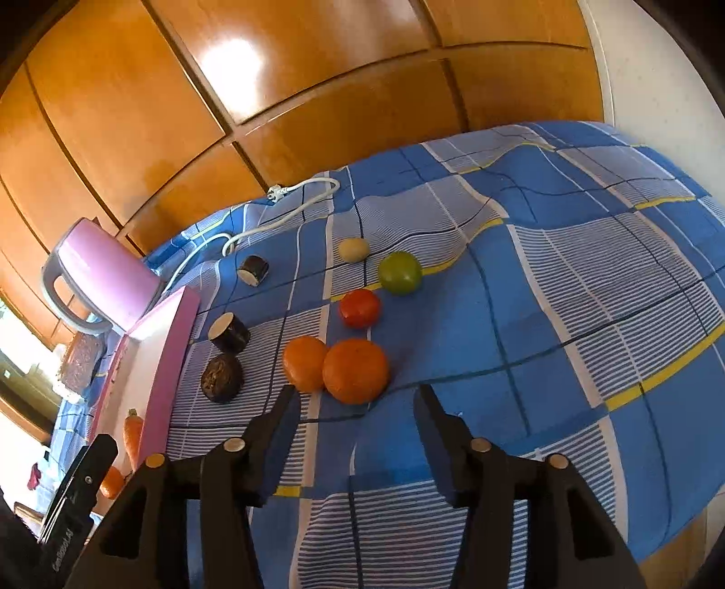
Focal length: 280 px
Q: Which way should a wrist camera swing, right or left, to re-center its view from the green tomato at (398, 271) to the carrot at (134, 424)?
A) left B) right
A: A
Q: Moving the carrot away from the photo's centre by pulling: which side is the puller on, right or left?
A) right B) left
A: B
